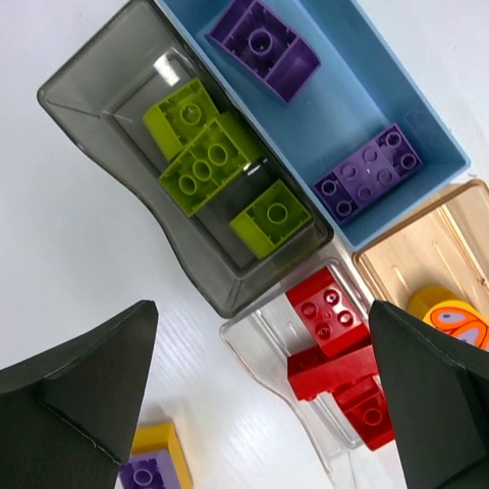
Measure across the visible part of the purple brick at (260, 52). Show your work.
Actual size ~ 3.0 cm
Edges: (247, 68), (284, 24)
Size in the image = sqrt((284 - 247)**2 + (68 - 24)**2) = 57 px
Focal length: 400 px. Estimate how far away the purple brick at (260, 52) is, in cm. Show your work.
Depth = focal length * actual size / size in the image = 400 * 3.0 / 57 = 21.1 cm
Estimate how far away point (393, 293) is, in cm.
28.5
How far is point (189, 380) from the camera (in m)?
0.306
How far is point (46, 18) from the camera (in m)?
0.261
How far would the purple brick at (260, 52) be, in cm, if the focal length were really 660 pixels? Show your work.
Depth = focal length * actual size / size in the image = 660 * 3.0 / 57 = 34.7 cm
